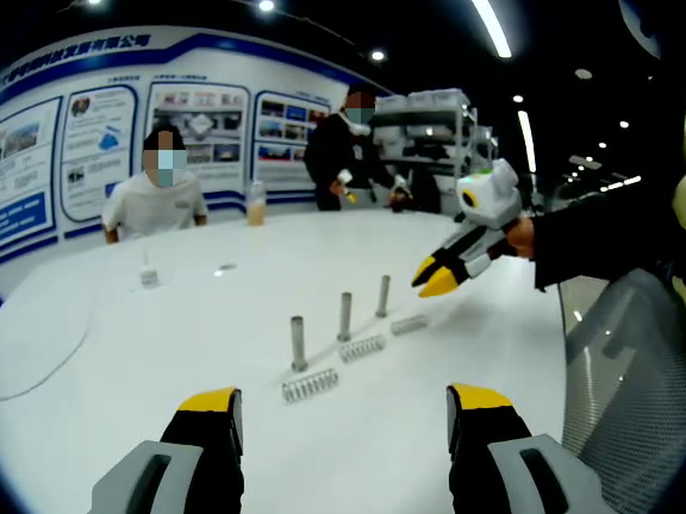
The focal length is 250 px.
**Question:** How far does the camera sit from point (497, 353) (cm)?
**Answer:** 25.6 cm

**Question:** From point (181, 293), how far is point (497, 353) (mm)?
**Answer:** 483 mm

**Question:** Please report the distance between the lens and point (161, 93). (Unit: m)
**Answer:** 1.322 m

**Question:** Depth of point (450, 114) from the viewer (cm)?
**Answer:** 213.1 cm

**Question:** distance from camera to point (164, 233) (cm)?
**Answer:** 80.7 cm

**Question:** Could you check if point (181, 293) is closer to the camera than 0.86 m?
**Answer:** yes

